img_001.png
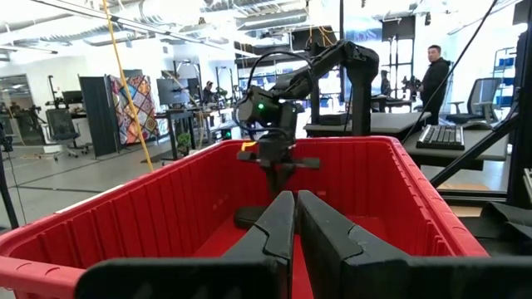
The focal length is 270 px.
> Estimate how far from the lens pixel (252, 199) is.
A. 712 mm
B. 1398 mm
A. 712 mm
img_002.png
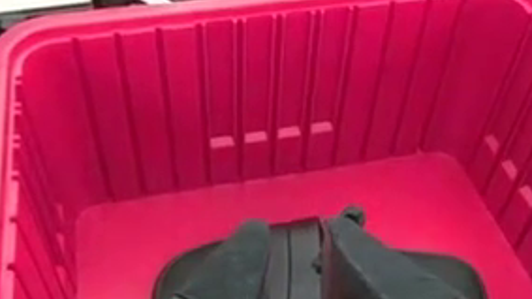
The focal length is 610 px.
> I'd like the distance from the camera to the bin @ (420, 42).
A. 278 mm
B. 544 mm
B. 544 mm
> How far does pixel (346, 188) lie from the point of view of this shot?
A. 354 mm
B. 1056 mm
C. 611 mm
C. 611 mm
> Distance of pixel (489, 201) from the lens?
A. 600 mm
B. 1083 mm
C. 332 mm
A. 600 mm
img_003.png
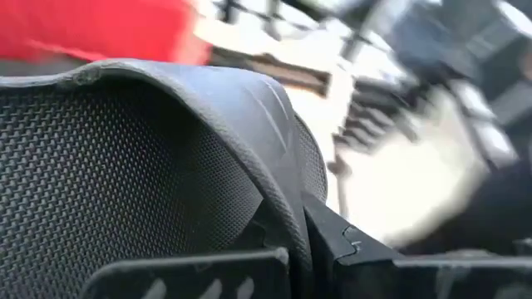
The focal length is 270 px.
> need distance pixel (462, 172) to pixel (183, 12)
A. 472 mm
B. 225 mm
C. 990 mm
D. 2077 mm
D. 2077 mm
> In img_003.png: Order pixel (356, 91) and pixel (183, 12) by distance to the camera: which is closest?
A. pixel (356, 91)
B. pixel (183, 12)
B. pixel (183, 12)
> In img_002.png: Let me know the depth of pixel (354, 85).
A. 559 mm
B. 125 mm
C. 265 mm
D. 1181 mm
A. 559 mm
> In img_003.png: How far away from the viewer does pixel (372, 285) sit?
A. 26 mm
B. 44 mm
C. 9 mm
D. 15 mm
B. 44 mm
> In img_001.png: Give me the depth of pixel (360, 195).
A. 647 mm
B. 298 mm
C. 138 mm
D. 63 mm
A. 647 mm
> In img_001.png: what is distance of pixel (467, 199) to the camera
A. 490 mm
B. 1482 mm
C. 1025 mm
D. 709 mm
D. 709 mm
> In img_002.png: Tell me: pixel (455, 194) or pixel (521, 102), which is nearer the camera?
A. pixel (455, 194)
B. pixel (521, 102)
B. pixel (521, 102)
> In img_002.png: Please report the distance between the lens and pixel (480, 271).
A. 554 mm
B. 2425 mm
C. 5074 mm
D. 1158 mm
A. 554 mm
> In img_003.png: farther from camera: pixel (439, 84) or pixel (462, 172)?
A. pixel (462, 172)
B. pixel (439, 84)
A. pixel (462, 172)
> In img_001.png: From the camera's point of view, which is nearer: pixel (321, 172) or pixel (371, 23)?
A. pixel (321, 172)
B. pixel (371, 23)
A. pixel (321, 172)
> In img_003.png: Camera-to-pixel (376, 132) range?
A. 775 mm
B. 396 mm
A. 775 mm
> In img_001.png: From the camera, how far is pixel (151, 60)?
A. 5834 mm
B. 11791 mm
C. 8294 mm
A. 5834 mm
